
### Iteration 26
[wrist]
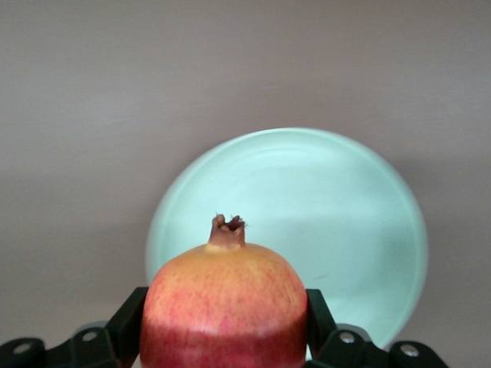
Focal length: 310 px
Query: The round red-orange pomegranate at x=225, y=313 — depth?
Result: The depth is 0.110 m.

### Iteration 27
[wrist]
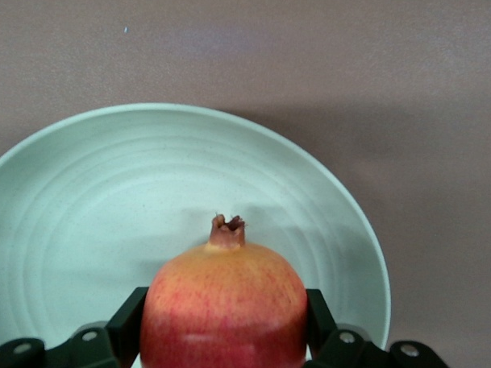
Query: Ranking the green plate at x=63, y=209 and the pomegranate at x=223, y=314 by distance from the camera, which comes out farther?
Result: The green plate is more distant.
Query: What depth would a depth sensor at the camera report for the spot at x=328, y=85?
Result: 0.158 m, roughly.
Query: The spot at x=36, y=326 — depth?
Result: I'd say 0.184 m.

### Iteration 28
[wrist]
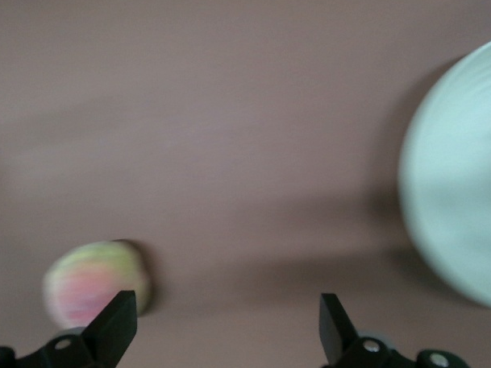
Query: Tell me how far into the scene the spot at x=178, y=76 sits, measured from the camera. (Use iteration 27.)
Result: Close to 0.157 m.
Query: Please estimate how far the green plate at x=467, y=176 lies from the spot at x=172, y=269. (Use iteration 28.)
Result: Approximately 0.279 m.
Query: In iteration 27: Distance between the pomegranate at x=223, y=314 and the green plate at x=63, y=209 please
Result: approx 0.111 m
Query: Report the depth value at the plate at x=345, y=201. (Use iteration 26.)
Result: About 0.274 m from the camera.
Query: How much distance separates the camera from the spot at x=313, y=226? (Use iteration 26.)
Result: The camera is 0.278 m from the spot at x=313, y=226.
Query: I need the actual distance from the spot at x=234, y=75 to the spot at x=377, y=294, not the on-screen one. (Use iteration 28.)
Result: Best guess: 0.239 m.
